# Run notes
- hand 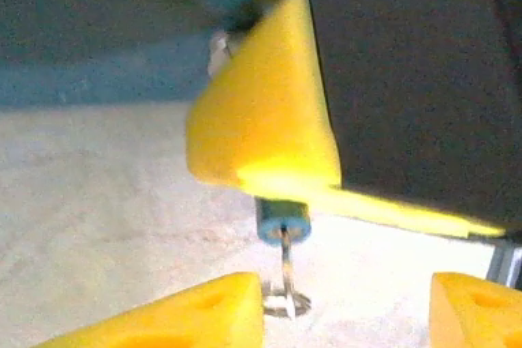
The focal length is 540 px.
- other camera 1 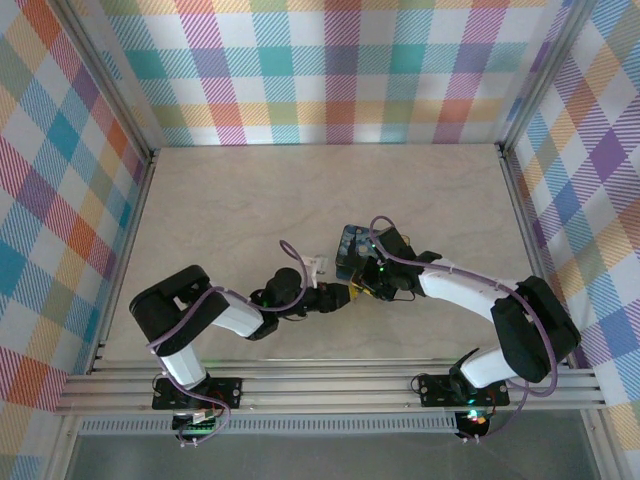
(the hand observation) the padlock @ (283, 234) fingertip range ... 3 centimeters
